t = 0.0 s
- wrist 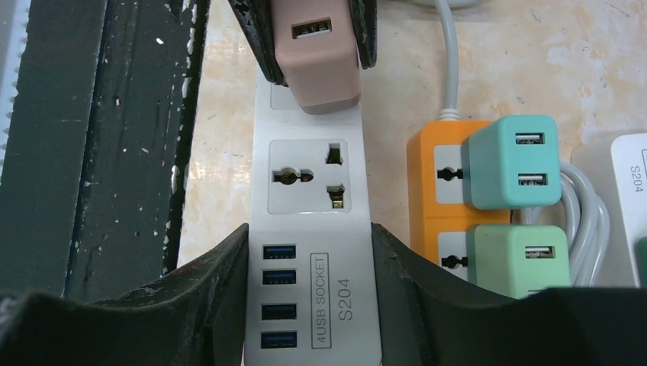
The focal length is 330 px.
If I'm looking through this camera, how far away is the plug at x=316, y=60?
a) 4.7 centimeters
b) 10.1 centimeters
b) 10.1 centimeters
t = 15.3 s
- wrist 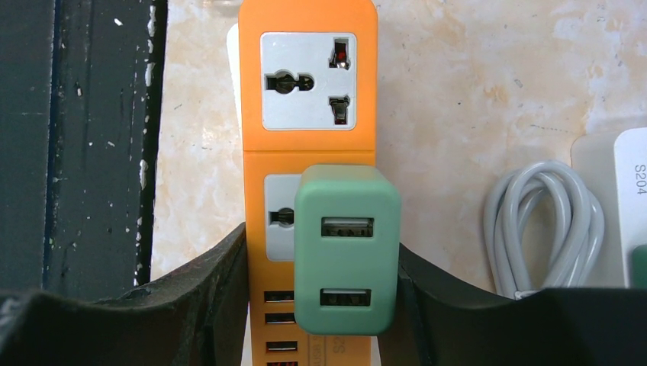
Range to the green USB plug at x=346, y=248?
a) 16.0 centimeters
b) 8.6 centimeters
b) 8.6 centimeters
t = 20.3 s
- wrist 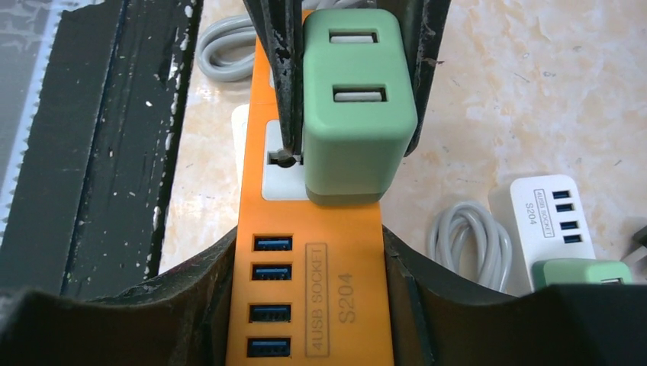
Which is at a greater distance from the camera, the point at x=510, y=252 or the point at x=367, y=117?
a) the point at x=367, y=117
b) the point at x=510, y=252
b) the point at x=510, y=252
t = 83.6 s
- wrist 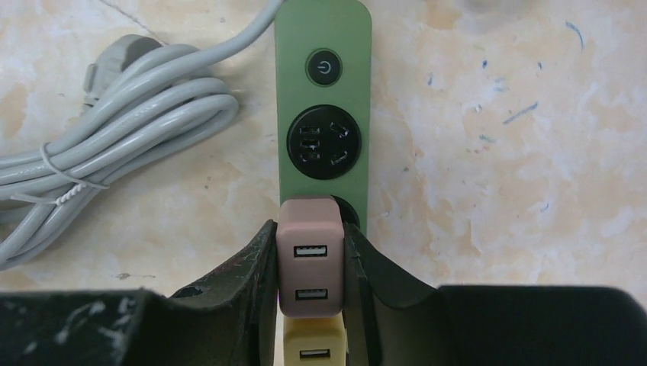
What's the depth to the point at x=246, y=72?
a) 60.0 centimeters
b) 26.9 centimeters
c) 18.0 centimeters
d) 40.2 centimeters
c) 18.0 centimeters
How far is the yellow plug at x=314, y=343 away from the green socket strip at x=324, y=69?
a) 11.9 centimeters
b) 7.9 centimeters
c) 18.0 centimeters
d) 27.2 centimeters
a) 11.9 centimeters
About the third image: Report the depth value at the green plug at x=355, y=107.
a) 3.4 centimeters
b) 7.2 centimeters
b) 7.2 centimeters
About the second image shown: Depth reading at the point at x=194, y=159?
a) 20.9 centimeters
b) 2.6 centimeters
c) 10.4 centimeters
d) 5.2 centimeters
a) 20.9 centimeters
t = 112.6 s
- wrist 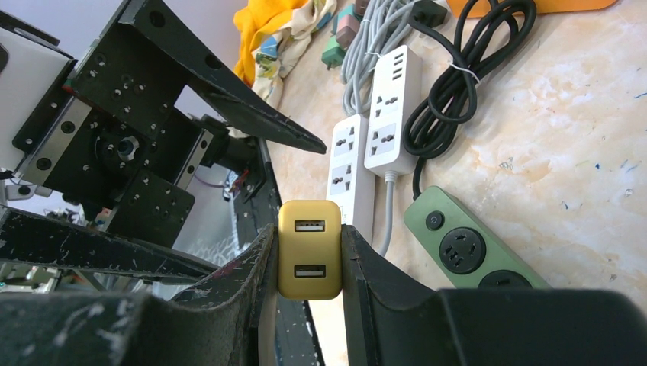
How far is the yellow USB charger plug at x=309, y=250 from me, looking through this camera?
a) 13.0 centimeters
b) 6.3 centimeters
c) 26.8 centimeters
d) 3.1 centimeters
a) 13.0 centimeters
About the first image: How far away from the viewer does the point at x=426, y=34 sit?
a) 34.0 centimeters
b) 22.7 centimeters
b) 22.7 centimeters
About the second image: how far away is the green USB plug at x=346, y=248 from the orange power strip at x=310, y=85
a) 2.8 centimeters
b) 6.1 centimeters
b) 6.1 centimeters
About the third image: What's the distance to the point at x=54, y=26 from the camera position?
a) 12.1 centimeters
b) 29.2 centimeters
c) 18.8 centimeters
b) 29.2 centimeters
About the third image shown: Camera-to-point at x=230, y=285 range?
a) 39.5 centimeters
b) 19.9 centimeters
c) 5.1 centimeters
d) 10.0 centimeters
d) 10.0 centimeters
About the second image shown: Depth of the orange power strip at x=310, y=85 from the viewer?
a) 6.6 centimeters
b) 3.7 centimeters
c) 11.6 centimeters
c) 11.6 centimeters
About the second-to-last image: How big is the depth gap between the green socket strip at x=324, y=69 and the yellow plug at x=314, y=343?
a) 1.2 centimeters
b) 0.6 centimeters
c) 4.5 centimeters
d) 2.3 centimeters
d) 2.3 centimeters
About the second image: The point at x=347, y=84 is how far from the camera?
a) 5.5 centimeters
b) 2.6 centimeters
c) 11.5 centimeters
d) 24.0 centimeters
c) 11.5 centimeters
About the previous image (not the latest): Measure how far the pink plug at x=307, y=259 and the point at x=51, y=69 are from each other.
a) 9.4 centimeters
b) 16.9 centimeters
b) 16.9 centimeters
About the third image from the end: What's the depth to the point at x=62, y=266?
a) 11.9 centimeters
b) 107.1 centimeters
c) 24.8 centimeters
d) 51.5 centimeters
c) 24.8 centimeters
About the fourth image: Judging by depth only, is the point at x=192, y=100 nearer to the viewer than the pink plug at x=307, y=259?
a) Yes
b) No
b) No
